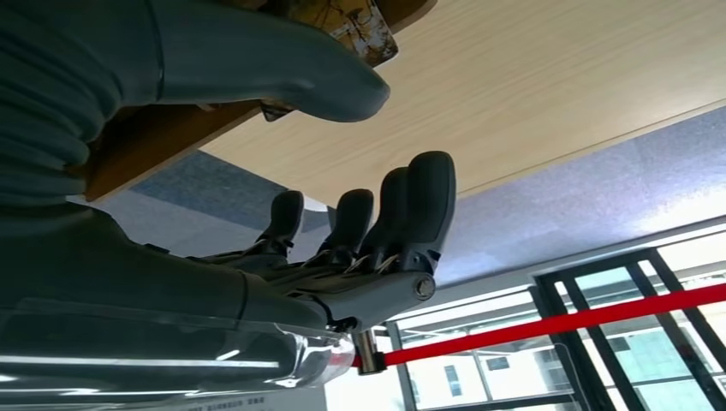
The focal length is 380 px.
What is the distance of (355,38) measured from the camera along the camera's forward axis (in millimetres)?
140
